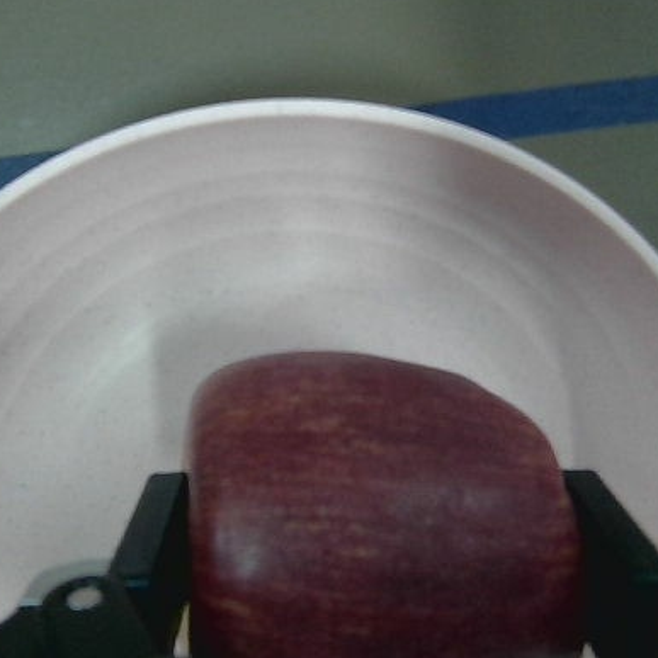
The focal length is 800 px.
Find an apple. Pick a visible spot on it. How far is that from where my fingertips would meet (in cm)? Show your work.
Where the fingertips would meet: at (371, 508), depth ≈ 15.9 cm
Apple: at (386, 539), depth ≈ 11.5 cm
Ahead = object depth − fingertip depth = 11.5 − 15.9 = -4.4 cm
Right of the fingertips ≈ -0.1 cm
Down from the fingertips ≈ -0.6 cm
Total distance = √(ahead² + right² + down²) = √((-4.4)² + (-0.1)² + (-0.6)²) = 4.4 cm
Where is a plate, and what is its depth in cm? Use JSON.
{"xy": [19, 385], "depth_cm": 17.5}
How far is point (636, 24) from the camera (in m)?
0.17
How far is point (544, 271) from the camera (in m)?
0.17
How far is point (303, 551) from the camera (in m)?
0.11
